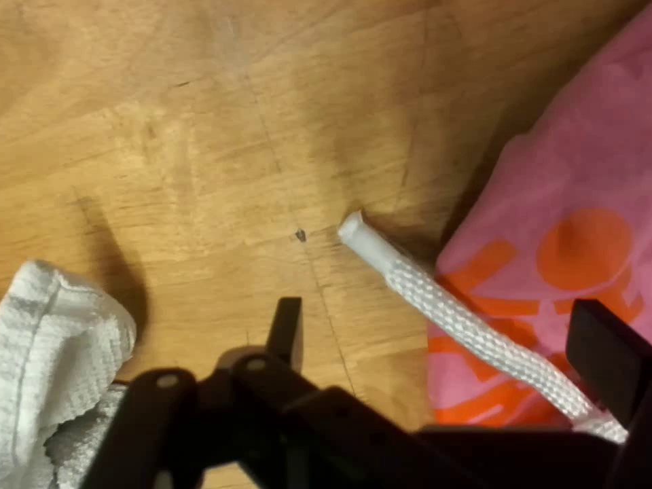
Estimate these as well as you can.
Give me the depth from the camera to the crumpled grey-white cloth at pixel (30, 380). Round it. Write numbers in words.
twenty centimetres
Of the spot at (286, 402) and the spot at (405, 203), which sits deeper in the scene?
the spot at (405, 203)
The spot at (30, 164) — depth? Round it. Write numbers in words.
twenty-three centimetres
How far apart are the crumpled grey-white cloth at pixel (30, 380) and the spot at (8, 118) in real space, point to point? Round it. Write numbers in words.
twelve centimetres
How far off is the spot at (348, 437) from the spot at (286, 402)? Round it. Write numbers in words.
two centimetres
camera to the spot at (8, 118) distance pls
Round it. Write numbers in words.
twenty-three centimetres
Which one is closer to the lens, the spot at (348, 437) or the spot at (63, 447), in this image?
the spot at (348, 437)
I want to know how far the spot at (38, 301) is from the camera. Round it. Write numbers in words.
twenty-one centimetres
